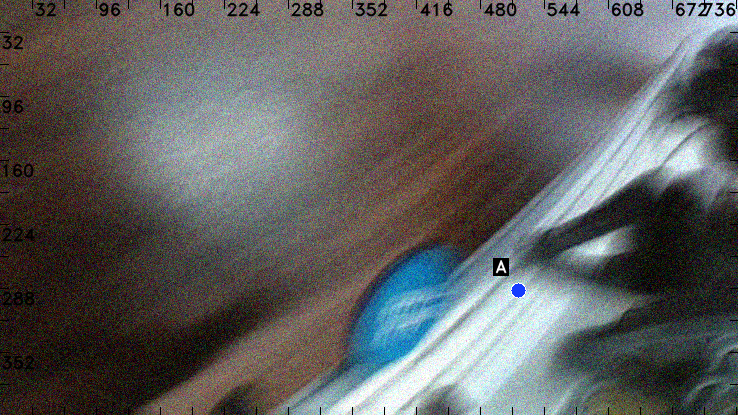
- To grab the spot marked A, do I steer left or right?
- right
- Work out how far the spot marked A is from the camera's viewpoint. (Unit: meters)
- about 0.226 meters
